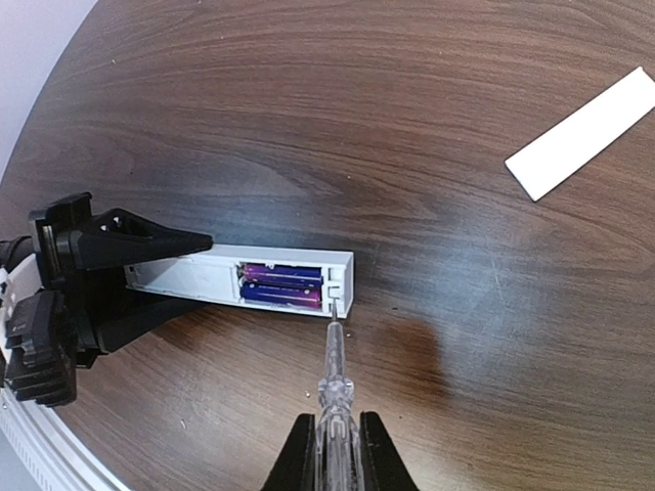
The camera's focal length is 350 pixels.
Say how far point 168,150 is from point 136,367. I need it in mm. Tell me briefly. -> Close to 180 mm.
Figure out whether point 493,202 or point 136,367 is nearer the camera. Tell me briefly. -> Point 493,202, I think.
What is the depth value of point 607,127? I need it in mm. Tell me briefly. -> 164 mm.
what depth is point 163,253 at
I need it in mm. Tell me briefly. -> The camera is 174 mm from point 163,253.
